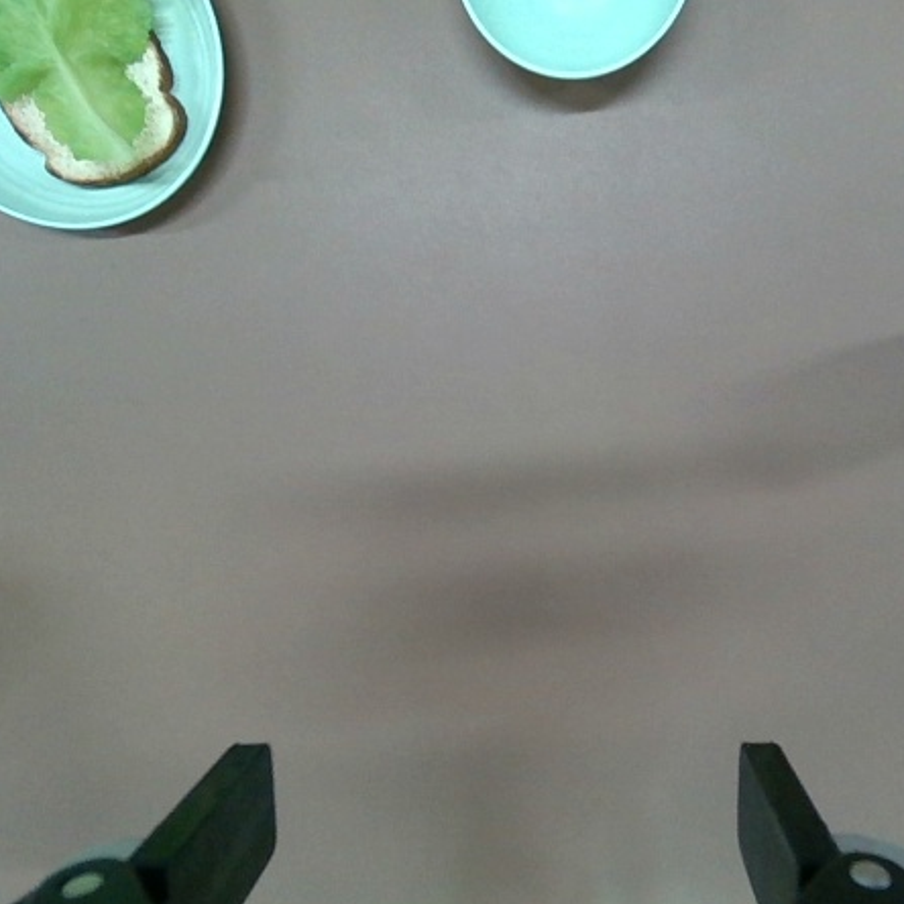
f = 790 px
- In this image, is the green bowl at [562, 21] less than 0.2 meters from the tips of the fingers? Write 1 for yes and 0 for no.
- 0
